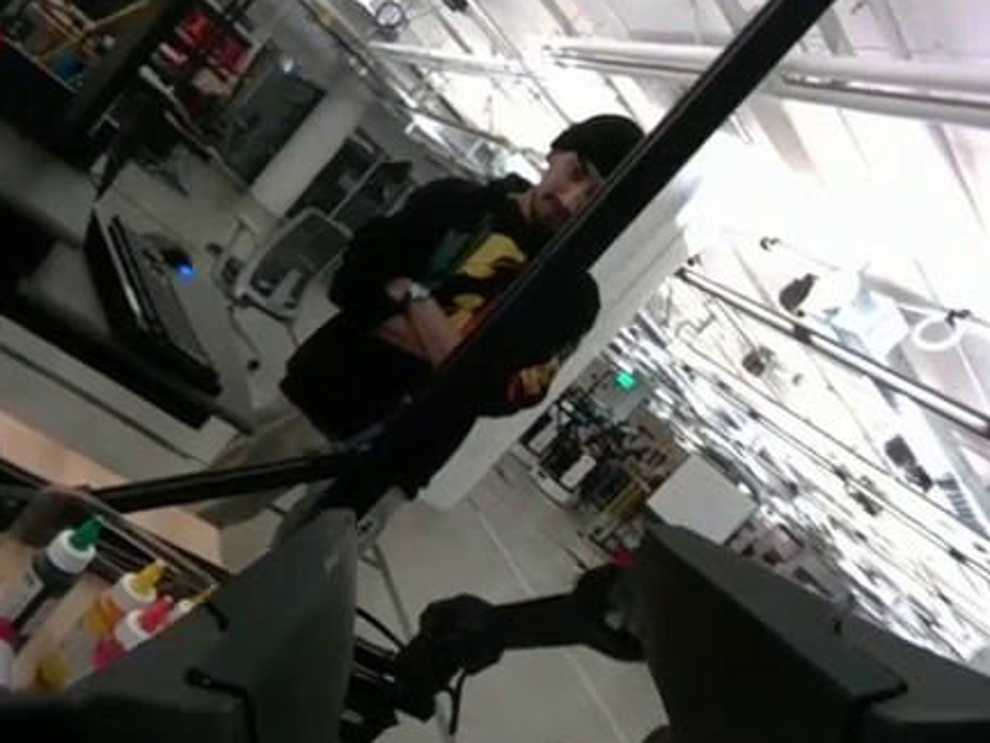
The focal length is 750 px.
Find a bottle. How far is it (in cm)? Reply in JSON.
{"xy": [56, 567], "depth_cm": 49.1}
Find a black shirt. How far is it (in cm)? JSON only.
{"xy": [459, 241], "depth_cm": 147.0}
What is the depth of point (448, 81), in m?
4.829
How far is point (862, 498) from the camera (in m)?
4.874
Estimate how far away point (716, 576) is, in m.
0.085
